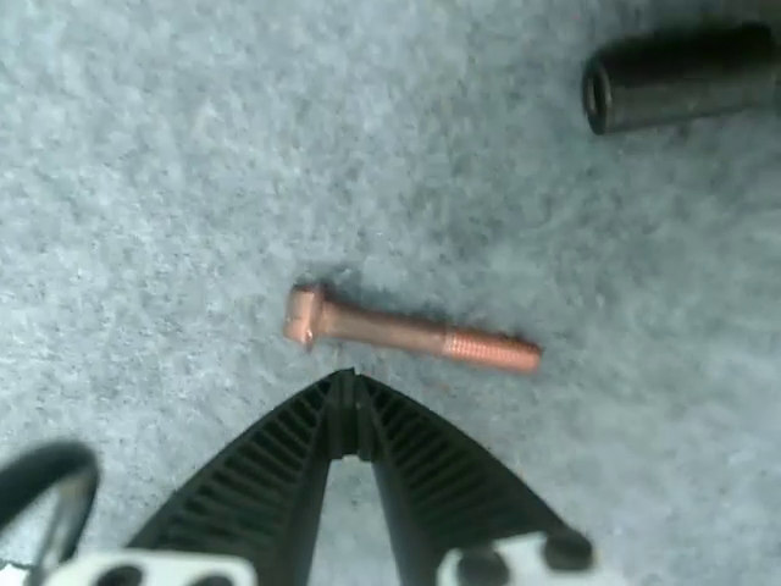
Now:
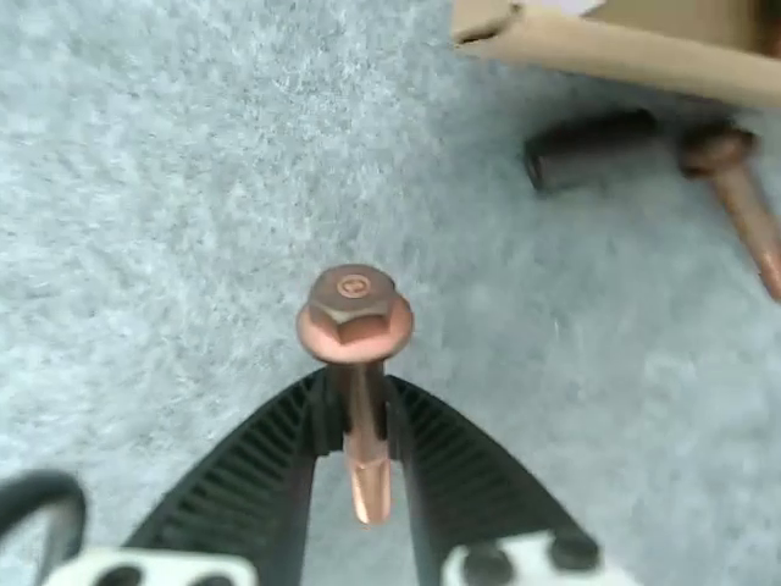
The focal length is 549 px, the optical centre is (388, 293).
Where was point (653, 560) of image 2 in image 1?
[684, 572]
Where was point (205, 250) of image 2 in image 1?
[170, 183]
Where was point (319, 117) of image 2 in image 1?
[311, 19]
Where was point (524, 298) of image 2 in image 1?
[562, 267]
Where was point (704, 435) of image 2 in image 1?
[767, 444]
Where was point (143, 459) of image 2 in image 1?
[109, 412]
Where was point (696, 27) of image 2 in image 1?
out of view
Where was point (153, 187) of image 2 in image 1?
[105, 102]
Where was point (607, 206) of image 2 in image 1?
[684, 156]
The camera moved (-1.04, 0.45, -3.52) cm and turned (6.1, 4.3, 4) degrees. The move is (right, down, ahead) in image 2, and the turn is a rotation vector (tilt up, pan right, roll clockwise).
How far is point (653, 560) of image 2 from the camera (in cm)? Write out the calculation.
Same point in image 1: (684, 572)
Lens distortion: small
With the camera's turn undone = (684, 572) rotated by (-6.1, -4.3, -4) degrees = (669, 616)
Shift in y = 616 - 560 = 56 px
Pixels from centre = 616 - 293 = 323 px
Depth = (focal length * move down - pixels from centre * move ahead) / shift = (549 * 0.45 - 323 * (-3.52)) / 56 = (247.05 - (-1136.96)) / 56 = 1384.01 / 56 = 24.7 cm
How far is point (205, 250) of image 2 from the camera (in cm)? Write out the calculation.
Same point in image 1: (170, 183)
Lens distortion: small
With the camera's turn undone = (170, 183) rotated by (-6.1, -4.3, -4) degrees = (119, 257)
Shift in x = 119 - 205 = -86 px
Pixels from centre = 119 - 388 = -269 px
Depth = (focal length * move right - pixels from centre * move ahead) / shift = (549 * (-1.04) - (-269) * (-3.52)) / (-86) = (-570.96 - 946.88) / (-86) = -1517.84 / (-86) = 17.6 cm
